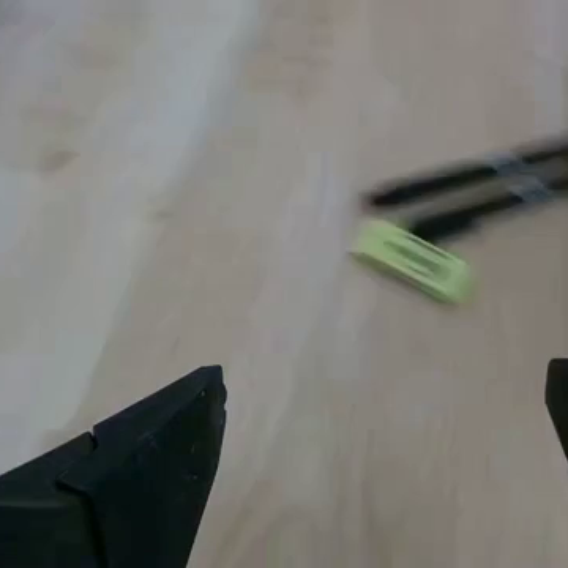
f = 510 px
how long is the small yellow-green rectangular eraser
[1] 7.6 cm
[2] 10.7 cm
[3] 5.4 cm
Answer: [3]
